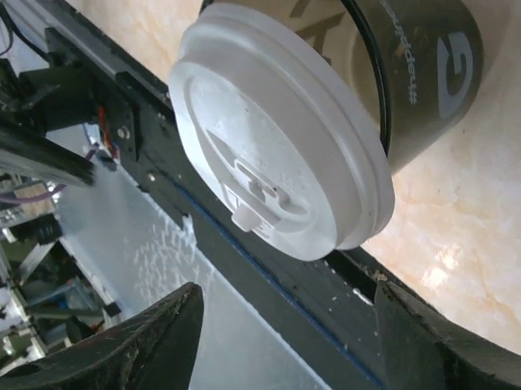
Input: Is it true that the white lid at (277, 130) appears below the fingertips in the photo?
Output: no
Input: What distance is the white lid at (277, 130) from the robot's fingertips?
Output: 6.3 cm
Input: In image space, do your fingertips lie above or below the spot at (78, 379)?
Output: above
